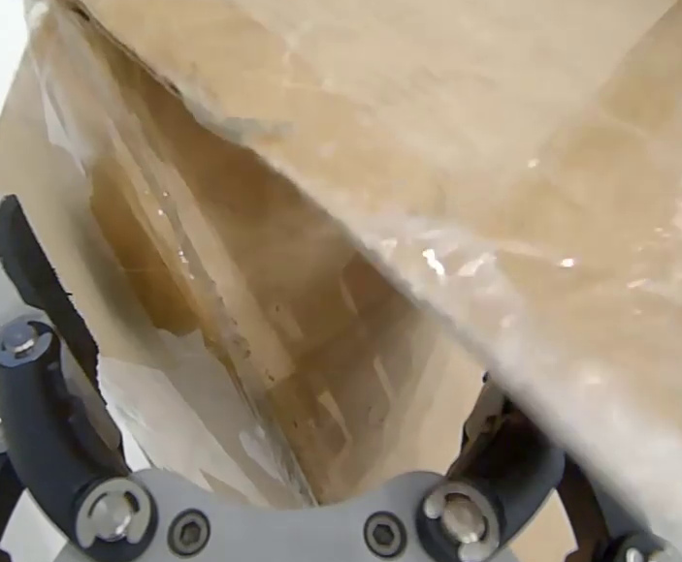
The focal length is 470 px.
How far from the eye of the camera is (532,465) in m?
0.079

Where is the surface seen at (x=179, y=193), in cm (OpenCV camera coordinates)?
(-3.3, -1.8, 9.2)

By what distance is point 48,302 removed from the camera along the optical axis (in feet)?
0.281

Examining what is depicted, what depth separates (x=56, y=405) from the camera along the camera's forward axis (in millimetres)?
72

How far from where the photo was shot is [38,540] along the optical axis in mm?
198

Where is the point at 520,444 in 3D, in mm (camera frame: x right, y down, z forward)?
(29, 26, 82)

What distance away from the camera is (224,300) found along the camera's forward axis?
9.5 cm

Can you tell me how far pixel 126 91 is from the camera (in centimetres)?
8.8

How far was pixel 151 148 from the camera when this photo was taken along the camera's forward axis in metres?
0.090

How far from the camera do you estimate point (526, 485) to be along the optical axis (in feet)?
0.251

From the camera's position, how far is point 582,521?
0.089 metres

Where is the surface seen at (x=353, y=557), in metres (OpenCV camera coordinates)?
(0.001, 0.034, 0.062)
